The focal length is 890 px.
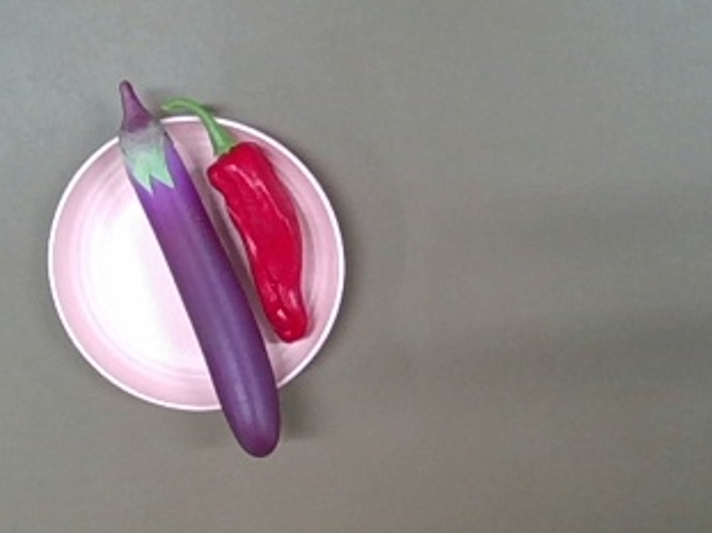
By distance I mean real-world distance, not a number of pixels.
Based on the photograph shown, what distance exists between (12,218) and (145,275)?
10.2 cm

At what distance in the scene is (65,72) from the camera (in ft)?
1.934

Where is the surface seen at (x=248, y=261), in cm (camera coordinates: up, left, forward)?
(0.3, 7.3, 59.9)

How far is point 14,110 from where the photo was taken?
0.592 m

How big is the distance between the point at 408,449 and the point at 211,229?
0.701ft

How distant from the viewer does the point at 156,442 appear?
62.8 centimetres

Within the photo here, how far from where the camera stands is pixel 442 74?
1.958 ft

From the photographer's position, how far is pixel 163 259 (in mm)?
600

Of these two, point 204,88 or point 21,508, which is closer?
point 204,88

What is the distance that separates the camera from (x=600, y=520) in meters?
0.643

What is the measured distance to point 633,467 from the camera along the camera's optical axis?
25.10 inches

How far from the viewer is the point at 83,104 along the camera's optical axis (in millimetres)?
593

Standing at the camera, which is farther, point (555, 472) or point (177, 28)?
point (555, 472)

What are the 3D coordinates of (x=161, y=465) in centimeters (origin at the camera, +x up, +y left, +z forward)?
(-14.5, 14.2, 63.0)

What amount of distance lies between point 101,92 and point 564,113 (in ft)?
1.013

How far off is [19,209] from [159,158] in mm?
129

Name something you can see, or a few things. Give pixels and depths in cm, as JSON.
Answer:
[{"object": "pale pink plate", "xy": [104, 291], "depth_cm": 60.0}, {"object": "purple eggplant", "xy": [204, 296], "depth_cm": 55.3}]
